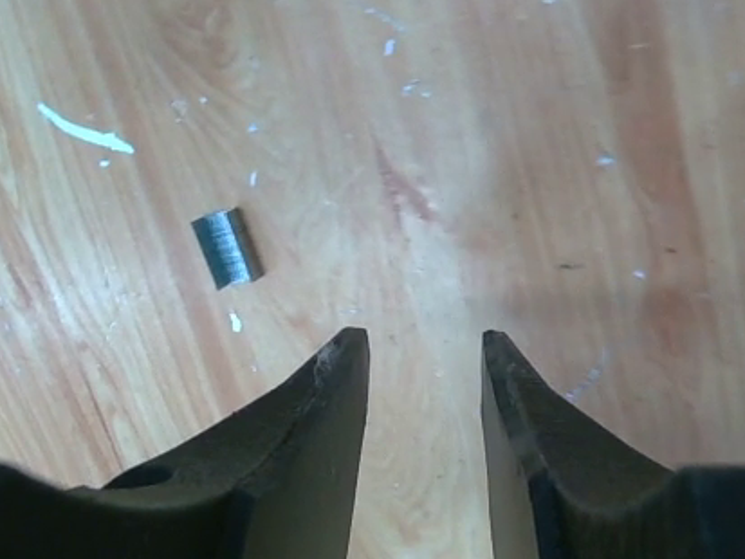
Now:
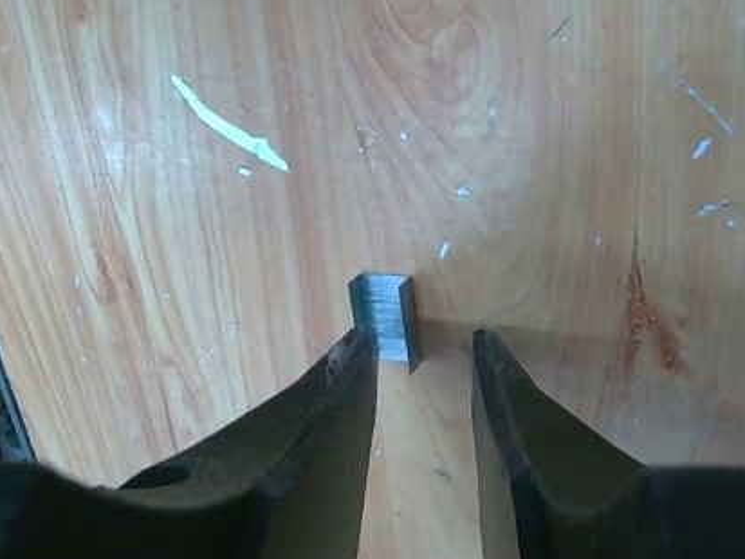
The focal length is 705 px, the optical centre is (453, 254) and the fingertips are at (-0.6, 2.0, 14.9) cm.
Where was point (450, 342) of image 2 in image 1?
[278, 251]
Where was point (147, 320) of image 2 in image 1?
[59, 314]
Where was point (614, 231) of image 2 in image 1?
[356, 125]
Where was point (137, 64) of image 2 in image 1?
[12, 103]
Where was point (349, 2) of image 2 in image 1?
[144, 13]
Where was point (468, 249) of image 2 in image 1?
[268, 172]
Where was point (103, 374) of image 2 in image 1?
[35, 377]
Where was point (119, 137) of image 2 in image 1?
[9, 165]
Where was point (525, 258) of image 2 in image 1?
[307, 165]
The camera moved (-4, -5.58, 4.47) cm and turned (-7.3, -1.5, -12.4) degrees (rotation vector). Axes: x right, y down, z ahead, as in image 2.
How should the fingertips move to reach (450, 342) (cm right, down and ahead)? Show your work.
In image 1: (278, 251)
Lens distortion: small
Without the rotation = (278, 251) rotated by (7.3, 1.5, 12.4) degrees = (310, 126)
Parallax in y = 126 - 342 = -216 px
Pixels from centre = 126 - 254 = -128 px
Depth = (focal length * move down - pixels from centre * move ahead) / parallax = (705 * (-5.58) - (-128) * 4.47) / (-216) = (-3933.9 - (-572.16)) / (-216) = -3361.74 / (-216) = 15.6 cm
Right of the camera = (x - centre x) * depth / focal length = (450 - 453) * 15.6 / 705 = -0.1 cm
Down from the camera = (y - centre y) * depth / focal length = (342 - 254) * 15.6 / 705 = 1.9 cm
Offset = (right, down, depth) - fingertips = (-0.1, 1.9, 15.6) - (-0.6, 2.0, 14.9) = (0.5, -0.1, 0.7) cm
If I closed now, would that point be between the fingertips? yes
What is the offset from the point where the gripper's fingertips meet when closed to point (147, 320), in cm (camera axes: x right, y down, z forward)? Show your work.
In image 1: (59, 314)
Lens distortion: small
Without the rotation = (59, 314) rotated by (7.3, 1.5, 12.4) degrees = (87, 141)
Parallax in y = 141 - 320 = -179 px
Pixels from centre = 141 - 254 = -113 px
Depth = (focal length * move down - pixels from centre * move ahead) / parallax = (705 * (-5.58) - (-113) * 4.47) / (-179) = (-3933.9 - (-505.11)) / (-179) = -3428.79 / (-179) = 19.2 cm
Right of the camera = (x - centre x) * depth / focal length = (147 - 453) * 19.2 / 705 = -8.3 cm
Down from the camera = (y - centre y) * depth / focal length = (320 - 254) * 19.2 / 705 = 1.8 cm
Offset = (right, down, depth) - fingertips = (-8.3, 1.8, 19.2) - (-0.6, 2.0, 14.9) = (-7.7, -0.2, 4.3) cm
If I closed now, would that point be between the fingertips? no
